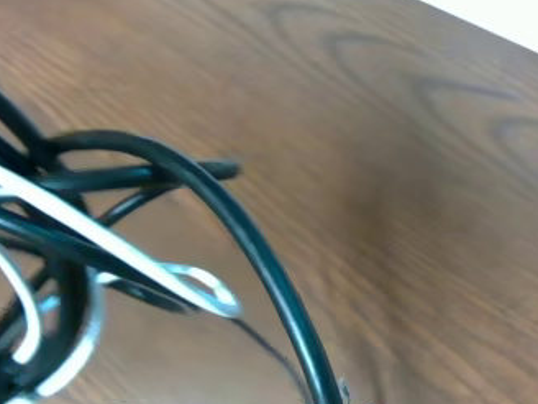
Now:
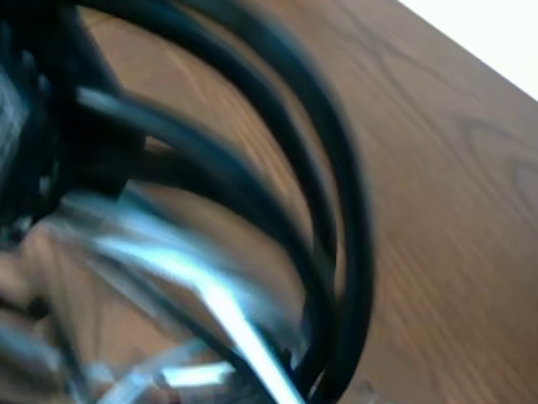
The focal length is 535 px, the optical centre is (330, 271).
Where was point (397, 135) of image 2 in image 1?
[203, 42]
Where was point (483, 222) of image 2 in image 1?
[315, 110]
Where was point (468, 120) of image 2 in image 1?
[273, 5]
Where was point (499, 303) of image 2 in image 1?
[352, 188]
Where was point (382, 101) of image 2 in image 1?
[176, 8]
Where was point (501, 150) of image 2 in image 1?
[315, 28]
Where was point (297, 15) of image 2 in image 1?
out of view
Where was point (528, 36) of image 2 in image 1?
out of view
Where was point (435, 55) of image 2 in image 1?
out of view
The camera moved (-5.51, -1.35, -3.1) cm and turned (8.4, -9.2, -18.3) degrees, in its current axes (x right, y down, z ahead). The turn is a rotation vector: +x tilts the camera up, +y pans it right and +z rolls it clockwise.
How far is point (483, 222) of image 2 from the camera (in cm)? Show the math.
Match in image 1: (315, 110)
Lens distortion: small
Corrected for the turn = (315, 110) rotated by (-8.4, 9.2, 18.3) degrees = (438, 206)
Shift in x = 438 - 483 = -45 px
Pixels from centre = 438 - 330 = 108 px
Depth = (focal length · move right - pixels from centre · move ahead) / shift = (535 · (-5.51) - 108 · (-3.1)) / (-45) = (-2947.85 - (-334.8)) / (-45) = -2613.05 / (-45) = 58.1 cm
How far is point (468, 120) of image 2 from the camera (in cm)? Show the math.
Match in image 1: (273, 5)
Lens distortion: small
Corrected for the turn = (273, 5) rotated by (-8.4, 9.2, 18.3) degrees = (429, 103)
Shift in x = 429 - 468 = -39 px
Pixels from centre = 429 - 330 = 99 px
Depth = (focal length · move right - pixels from centre · move ahead) / shift = (535 · (-5.51) - 99 · (-3.1)) / (-39) = (-2947.85 - (-306.9)) / (-39) = -2640.95 / (-39) = 67.7 cm
